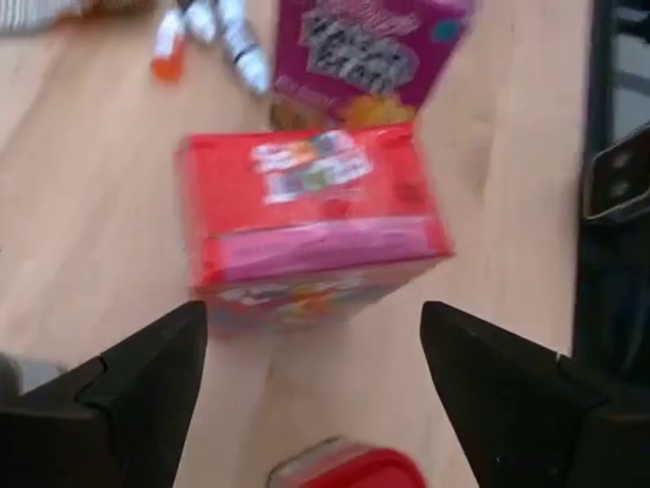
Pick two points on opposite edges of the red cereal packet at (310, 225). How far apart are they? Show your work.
Real size ≈ 6.6 cm
Edges: (185, 233), (438, 218)
Size in the image = √((438 - 185)² + (233 - 218)²) = 253 px
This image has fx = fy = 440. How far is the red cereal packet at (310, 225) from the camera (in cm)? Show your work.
Depth = focal length · real size / size in the image = 440 · 6.6 / 253 = 11.5 cm
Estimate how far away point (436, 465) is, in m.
0.208
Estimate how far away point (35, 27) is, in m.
0.283
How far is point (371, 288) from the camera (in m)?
0.150
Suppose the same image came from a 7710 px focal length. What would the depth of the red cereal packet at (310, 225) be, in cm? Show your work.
Depth = focal length · real size / size in the image = 7710 · 6.6 / 253 = 201.1 cm
